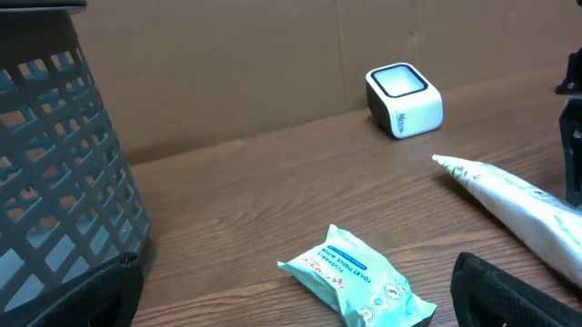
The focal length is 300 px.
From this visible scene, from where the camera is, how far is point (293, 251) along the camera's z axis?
0.323 meters

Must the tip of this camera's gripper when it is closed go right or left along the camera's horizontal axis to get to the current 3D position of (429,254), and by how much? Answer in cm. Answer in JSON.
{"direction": "right", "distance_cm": 13.3}

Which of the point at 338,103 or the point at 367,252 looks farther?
the point at 338,103

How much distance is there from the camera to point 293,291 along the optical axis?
28.0cm

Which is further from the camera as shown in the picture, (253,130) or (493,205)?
(253,130)

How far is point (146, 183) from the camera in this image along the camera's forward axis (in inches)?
21.35

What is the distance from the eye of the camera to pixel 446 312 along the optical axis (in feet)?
0.761

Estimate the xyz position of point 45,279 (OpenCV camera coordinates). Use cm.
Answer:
(-16.2, 7.5, 19.2)

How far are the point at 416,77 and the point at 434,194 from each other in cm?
23.2

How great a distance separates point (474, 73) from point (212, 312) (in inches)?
25.86

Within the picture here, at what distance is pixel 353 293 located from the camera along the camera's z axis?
0.753ft

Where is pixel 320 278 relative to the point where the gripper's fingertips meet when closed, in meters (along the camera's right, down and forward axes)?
(0.025, 0.063, 0.155)

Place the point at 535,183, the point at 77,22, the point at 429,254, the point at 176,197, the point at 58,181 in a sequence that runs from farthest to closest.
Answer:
the point at 77,22 > the point at 176,197 > the point at 535,183 > the point at 429,254 > the point at 58,181

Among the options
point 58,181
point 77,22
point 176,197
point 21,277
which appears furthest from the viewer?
point 77,22

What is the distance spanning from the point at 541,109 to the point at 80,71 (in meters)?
0.622

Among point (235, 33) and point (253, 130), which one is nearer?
point (235, 33)

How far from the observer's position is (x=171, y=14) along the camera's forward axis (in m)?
0.516

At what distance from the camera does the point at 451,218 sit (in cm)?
31.5

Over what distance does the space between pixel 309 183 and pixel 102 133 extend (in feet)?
0.857

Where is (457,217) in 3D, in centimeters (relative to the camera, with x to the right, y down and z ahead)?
(17.7, 5.7, 31.4)

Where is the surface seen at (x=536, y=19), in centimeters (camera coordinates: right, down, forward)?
(47.8, -28.4, 57.2)

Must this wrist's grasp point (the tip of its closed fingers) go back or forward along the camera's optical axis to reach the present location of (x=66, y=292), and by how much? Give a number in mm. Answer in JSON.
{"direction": "back", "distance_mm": 27}

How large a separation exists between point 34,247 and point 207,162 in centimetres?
37.1

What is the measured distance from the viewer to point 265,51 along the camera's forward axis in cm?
56.0

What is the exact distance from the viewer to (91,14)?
50.8 cm

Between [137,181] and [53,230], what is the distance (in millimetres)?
376

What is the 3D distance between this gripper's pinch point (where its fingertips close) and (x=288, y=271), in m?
0.194
